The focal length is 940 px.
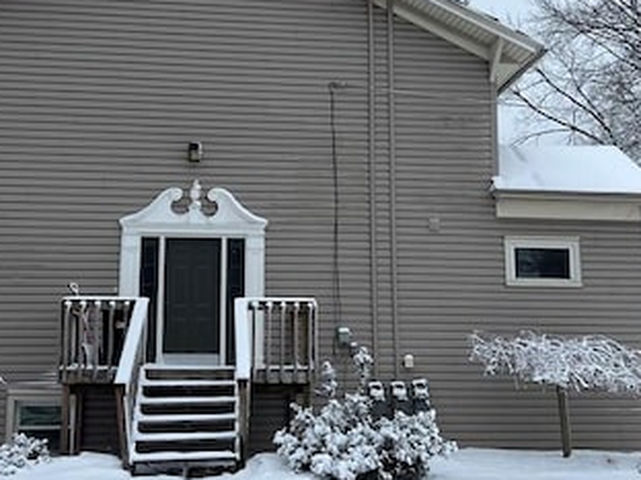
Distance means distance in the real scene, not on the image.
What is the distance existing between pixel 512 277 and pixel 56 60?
6411 millimetres

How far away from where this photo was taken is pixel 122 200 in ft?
38.1

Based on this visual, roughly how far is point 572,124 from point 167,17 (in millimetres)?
15719

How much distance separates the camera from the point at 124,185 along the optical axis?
38.2 feet

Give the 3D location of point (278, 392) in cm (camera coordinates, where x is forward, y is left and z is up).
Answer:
(1137, 51, -183)

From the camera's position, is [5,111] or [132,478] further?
[5,111]

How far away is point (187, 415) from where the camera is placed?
404 inches

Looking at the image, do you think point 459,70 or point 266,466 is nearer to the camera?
point 266,466

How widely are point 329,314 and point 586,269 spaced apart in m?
3.40

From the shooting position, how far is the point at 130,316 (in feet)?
35.3

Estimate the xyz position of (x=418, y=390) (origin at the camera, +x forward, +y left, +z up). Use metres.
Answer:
(11.18, -1.14, -1.77)

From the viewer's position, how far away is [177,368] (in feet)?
36.2

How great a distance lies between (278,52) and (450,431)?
5300 millimetres

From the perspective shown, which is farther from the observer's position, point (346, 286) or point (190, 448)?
point (346, 286)

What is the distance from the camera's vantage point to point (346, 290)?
11.9 m

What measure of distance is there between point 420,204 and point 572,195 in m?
1.94

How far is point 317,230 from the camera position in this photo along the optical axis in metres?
12.0

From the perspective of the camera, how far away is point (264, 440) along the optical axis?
1154 centimetres

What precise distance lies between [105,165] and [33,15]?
2.15 metres

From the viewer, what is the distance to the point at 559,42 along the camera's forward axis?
24.9 meters

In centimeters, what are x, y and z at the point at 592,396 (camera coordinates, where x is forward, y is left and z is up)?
(1215, -345, -199)
